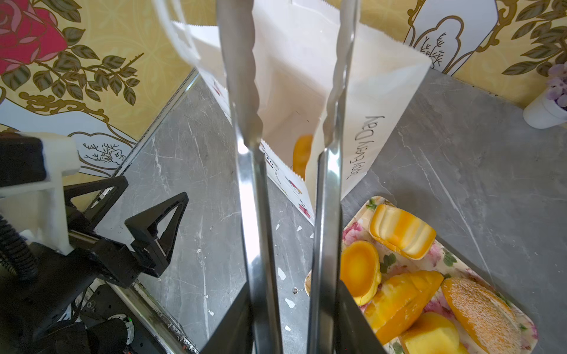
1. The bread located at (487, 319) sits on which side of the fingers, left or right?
Pretty sure it's right.
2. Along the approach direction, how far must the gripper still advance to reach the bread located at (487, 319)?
About 4.0 inches.
